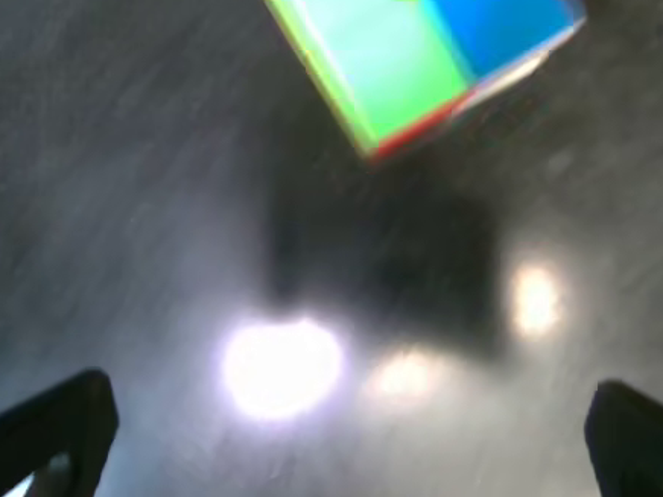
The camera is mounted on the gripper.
Estimate how much forward motion is left before the fingertips come level with the colour cube.
About 39 millimeters
How big is the sideways gap from the hand to the colour cube, and which way?
Right by 13 millimeters
For alignment with the colour cube, how much vertical motion in the tool frame does the gripper need?
Up by 62 millimeters
